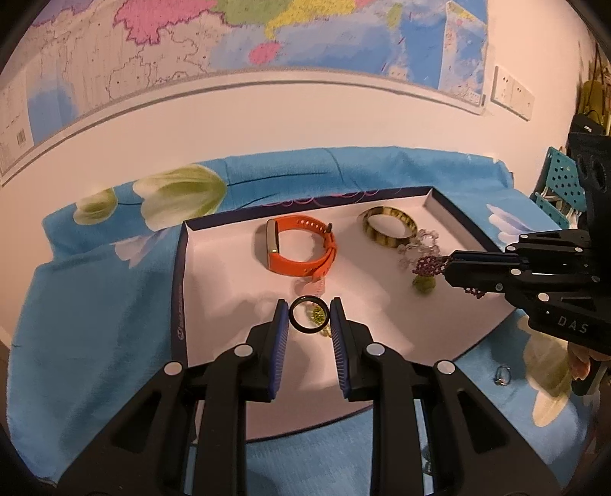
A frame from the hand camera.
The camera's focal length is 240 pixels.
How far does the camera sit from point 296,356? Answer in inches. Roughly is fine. The camera is 6 in from point 296,356.
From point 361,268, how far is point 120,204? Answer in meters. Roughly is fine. Somewhere around 0.30 m.
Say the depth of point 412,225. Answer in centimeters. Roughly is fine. Roughly 24 cm.
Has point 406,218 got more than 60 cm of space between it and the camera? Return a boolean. False
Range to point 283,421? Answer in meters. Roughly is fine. 0.11 m.
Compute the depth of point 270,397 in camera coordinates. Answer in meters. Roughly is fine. About 0.07 m from the camera.
